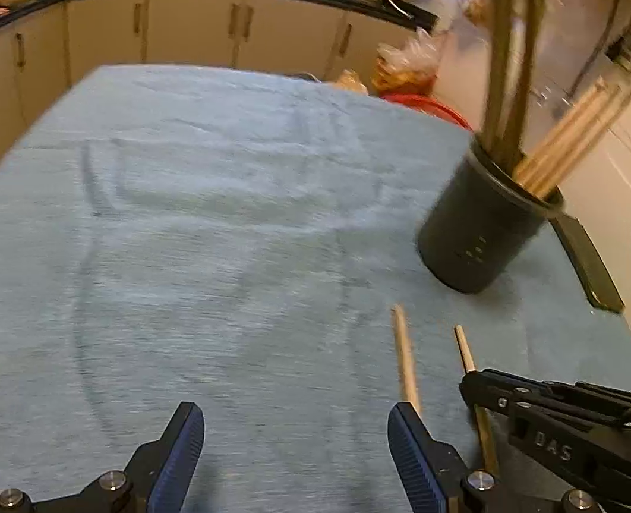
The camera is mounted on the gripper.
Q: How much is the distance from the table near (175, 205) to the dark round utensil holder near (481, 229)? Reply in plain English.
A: Somewhere around 21.0cm.
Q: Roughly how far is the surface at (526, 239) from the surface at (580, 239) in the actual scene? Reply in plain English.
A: roughly 27.2cm
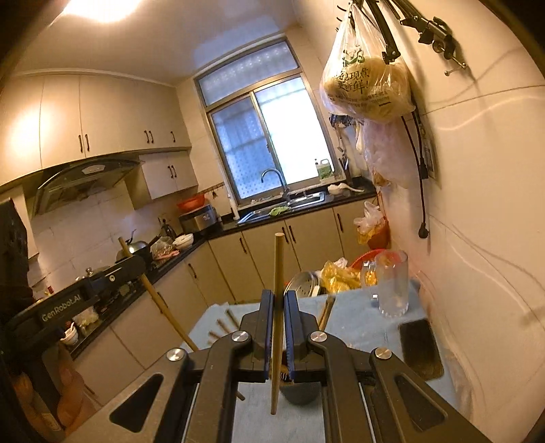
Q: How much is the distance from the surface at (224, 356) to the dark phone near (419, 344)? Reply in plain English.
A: Somewhere around 43.4cm.
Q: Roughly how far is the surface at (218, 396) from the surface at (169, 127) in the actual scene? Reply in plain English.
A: roughly 228.5cm
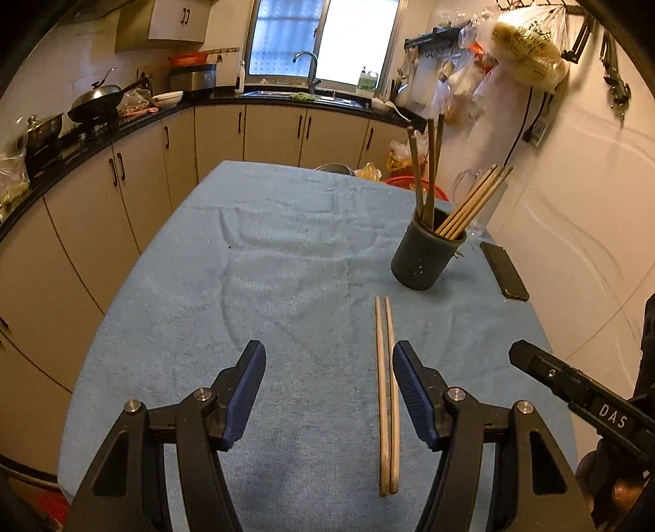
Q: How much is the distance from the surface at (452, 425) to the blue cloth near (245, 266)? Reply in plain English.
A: Somewhere around 30.3cm.
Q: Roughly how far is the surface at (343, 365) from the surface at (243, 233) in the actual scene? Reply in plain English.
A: roughly 24.5cm
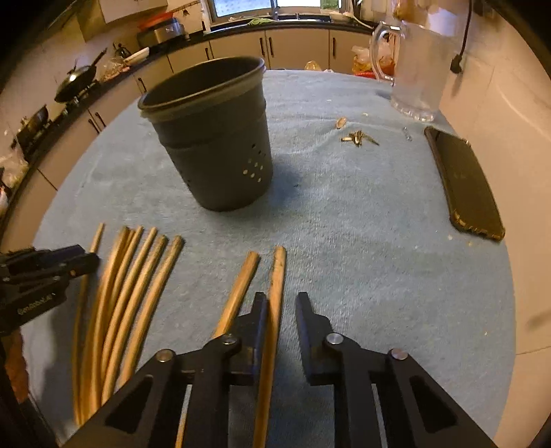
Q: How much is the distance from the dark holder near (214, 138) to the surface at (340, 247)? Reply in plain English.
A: Somewhere around 10.5cm.
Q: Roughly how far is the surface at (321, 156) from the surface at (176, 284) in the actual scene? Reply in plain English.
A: roughly 16.4cm
